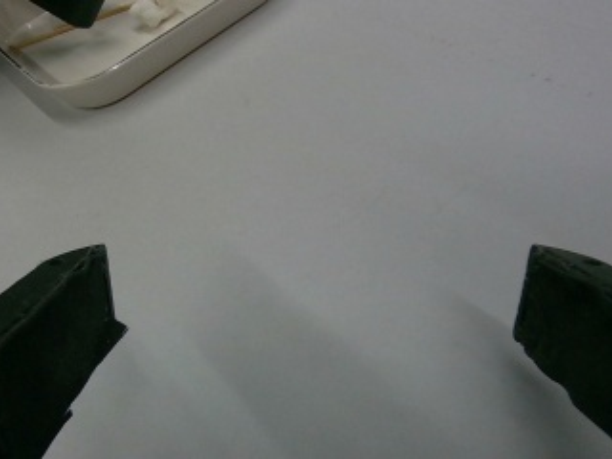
Query: What's the depth of pixel column 77, row 356 in this frame?
(A) 23.3 cm
(B) 12.8 cm
(C) 7.1 cm
(D) 3.9 cm
Result: (C) 7.1 cm
Query: As seen in the photo, which lies farther from the camera: pixel column 490, row 347 or pixel column 494, row 207?
(A) pixel column 494, row 207
(B) pixel column 490, row 347
Result: (A) pixel column 494, row 207
Query: Work out which of pixel column 540, row 140 and pixel column 83, row 155 is closer to the camera.
(A) pixel column 540, row 140
(B) pixel column 83, row 155
Result: (A) pixel column 540, row 140
Query: Determine the distance from pixel column 540, row 140 to pixel column 490, row 347.
(A) 16.0 cm
(B) 70.4 cm
(C) 33.6 cm
(D) 7.6 cm
Result: (D) 7.6 cm
Query: In this picture, how far from the camera is pixel column 106, row 431?
(A) 5.5 cm
(B) 10.5 cm
Result: (B) 10.5 cm
Query: How far from pixel column 77, row 356 is pixel column 494, row 207?
(A) 5.8 cm
(B) 23.6 cm
(C) 11.8 cm
(D) 2.9 cm
Result: (C) 11.8 cm
Query: How far back from the lens is pixel column 588, row 360?
(A) 12.5 cm
(B) 7.4 cm
Result: (B) 7.4 cm
